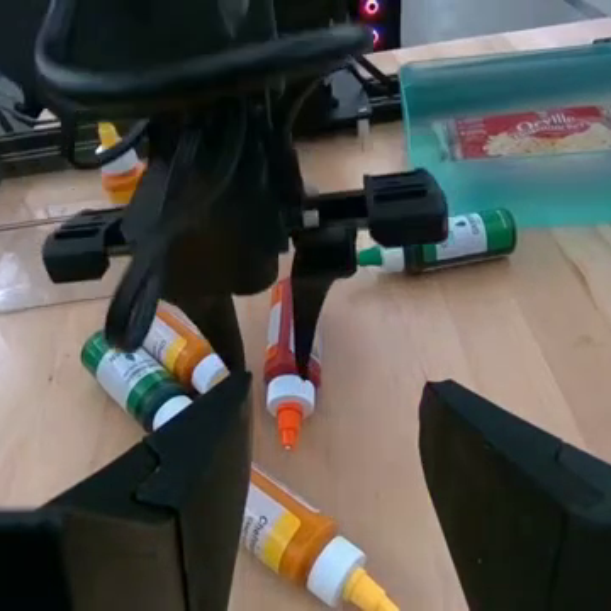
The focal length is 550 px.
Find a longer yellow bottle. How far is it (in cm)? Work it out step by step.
Position in the image: (294, 540)
Endpoints: (296, 581), (335, 524)
Size in pixels = sqrt((335 - 296)**2 + (581 - 524)**2) = 69 px
True size ~ 3.1 cm
Depth = focal length * true size / size in pixels = 550 * 3.1 / 69 = 24.7 cm
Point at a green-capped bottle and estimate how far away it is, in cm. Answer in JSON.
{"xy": [482, 236], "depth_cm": 38.6}
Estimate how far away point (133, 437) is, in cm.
34.0
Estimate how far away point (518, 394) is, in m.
0.325
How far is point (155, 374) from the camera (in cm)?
33.2
